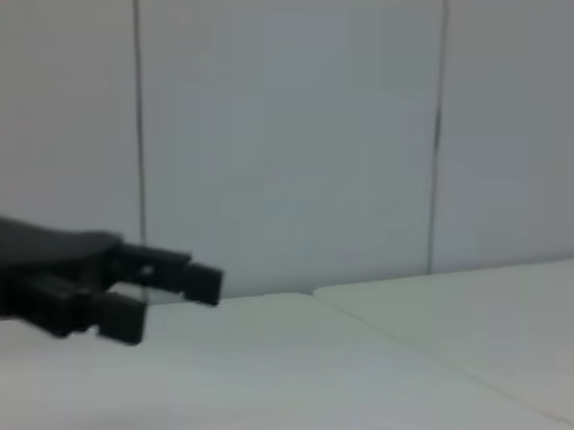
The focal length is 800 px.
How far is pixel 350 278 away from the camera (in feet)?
3.356

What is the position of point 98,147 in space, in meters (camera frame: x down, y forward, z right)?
(-0.072, 0.844, -0.199)

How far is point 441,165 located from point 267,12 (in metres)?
0.315

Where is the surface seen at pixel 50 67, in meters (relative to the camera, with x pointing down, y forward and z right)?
(-0.147, 0.807, -0.237)

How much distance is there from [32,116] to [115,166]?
3.89 inches

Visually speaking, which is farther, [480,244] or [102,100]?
[480,244]

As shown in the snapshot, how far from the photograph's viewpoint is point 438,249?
1.078m

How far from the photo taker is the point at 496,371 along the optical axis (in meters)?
0.718

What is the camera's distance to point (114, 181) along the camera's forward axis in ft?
2.820

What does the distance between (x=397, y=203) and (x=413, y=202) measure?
0.024 m

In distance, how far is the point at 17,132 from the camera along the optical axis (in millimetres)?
807

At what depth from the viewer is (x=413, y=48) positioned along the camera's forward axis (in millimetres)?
995

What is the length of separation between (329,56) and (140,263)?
54.6 centimetres

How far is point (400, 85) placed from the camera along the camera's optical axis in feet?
3.269

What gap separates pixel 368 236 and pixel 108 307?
25.97 inches

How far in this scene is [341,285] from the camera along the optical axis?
3.320 feet

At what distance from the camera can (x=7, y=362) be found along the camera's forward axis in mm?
701

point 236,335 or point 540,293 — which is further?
point 540,293

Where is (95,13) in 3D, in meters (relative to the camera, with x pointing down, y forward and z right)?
(-0.203, 0.813, -0.193)

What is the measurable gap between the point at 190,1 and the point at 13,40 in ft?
0.612

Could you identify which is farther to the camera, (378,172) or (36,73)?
(378,172)
